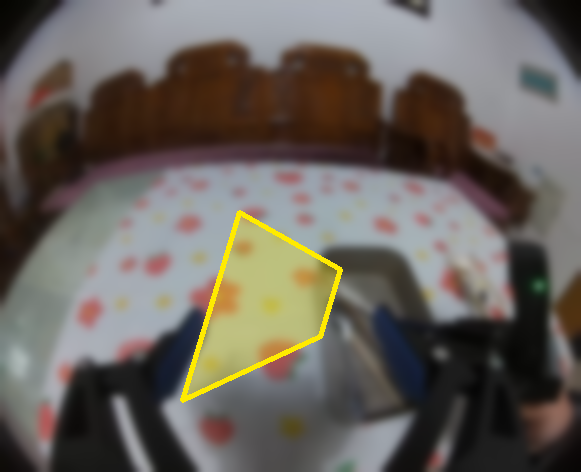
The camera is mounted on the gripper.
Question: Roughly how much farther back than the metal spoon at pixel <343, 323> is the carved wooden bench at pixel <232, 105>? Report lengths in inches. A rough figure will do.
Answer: 32 in

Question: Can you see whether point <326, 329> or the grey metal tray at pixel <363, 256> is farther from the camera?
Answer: the grey metal tray at pixel <363, 256>

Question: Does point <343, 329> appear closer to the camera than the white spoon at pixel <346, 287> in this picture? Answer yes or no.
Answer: yes

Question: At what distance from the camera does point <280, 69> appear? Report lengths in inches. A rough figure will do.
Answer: 38 in

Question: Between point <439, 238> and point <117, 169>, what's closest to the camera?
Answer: point <439, 238>

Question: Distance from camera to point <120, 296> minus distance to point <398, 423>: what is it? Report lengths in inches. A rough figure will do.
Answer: 4 in

